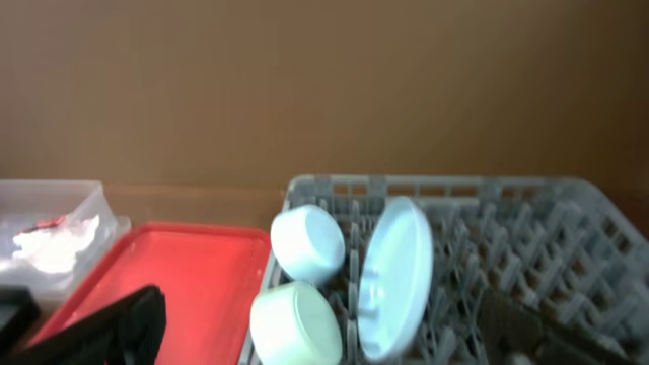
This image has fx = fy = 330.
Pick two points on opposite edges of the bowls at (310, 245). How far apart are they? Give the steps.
True span ≈ 10.6 cm
Endpoints: (271, 245), (344, 245)
Span in pixels = 344 - 271 = 73 px
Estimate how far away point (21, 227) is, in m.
0.649
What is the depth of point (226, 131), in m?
0.655
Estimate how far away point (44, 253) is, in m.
0.551
